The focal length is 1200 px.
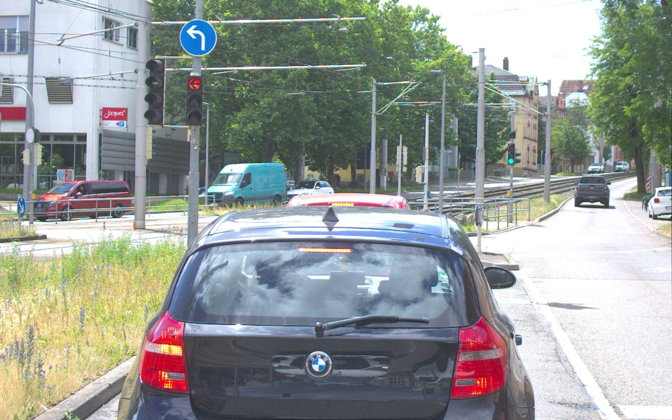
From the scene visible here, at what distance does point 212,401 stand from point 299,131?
68.1 m

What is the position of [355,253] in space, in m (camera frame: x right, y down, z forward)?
(0.08, 0.18, 4.46)

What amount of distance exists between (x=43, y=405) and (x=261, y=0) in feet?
222

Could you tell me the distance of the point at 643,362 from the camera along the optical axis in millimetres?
10826

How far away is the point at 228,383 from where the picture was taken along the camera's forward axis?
4.51m

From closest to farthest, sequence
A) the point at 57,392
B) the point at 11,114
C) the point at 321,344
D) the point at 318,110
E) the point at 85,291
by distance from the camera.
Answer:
the point at 321,344 < the point at 57,392 < the point at 85,291 < the point at 11,114 < the point at 318,110

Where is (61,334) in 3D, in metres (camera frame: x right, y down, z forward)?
(-2.38, 1.12, 10.48)

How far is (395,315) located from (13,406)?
124 inches

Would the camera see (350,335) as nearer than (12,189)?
Yes

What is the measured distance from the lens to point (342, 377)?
14.3 feet

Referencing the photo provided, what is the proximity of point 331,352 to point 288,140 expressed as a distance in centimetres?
7007

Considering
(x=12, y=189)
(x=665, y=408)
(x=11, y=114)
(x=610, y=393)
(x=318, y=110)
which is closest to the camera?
(x=665, y=408)

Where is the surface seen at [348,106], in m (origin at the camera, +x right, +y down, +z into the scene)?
(0.91, -6.14, 74.74)

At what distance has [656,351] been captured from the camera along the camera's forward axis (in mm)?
11674

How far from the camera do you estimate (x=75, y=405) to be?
25.7 ft

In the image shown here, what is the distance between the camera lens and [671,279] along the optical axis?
2091cm

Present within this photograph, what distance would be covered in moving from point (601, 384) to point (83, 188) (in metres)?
50.3

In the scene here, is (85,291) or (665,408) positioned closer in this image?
(665,408)

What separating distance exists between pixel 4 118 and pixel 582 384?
182ft

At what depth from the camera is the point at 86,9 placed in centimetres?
6891

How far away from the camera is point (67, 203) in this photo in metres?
55.5

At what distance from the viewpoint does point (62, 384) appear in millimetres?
8052

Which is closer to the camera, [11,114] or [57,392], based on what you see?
[57,392]
